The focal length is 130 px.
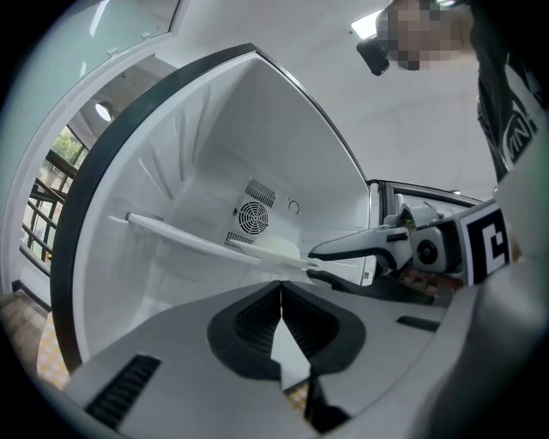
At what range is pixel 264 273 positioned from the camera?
330mm

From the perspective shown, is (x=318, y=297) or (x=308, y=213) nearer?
(x=318, y=297)

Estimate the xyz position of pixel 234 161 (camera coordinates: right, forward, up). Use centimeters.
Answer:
(-10.2, 29.3, 14.1)

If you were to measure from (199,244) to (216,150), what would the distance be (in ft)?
0.838

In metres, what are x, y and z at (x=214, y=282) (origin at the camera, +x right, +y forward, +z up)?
(-0.135, 0.253, -0.140)

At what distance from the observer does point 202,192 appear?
0.248 meters

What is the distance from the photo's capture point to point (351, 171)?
0.851 ft

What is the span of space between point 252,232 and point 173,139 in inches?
9.94

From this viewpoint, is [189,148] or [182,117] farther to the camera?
[189,148]

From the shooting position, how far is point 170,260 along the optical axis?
203mm

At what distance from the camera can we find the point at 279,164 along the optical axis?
302 mm

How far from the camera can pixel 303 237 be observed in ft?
1.295

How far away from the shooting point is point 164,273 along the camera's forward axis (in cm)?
19.3

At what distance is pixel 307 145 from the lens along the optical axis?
0.231m

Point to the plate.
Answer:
(265, 253)

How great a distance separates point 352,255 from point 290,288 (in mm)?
76

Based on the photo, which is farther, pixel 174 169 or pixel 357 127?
pixel 357 127

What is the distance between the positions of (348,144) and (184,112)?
27.5 cm
